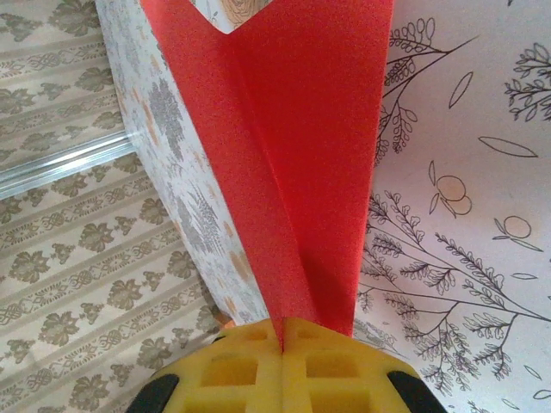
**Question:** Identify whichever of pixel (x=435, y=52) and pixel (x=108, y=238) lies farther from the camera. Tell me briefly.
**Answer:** Farther: pixel (x=108, y=238)

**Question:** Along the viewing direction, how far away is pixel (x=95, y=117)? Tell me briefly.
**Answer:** Around 688mm.

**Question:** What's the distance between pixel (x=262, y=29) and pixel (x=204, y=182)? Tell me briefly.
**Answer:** 251mm or so.

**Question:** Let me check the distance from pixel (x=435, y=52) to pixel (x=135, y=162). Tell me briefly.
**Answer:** Around 821mm.

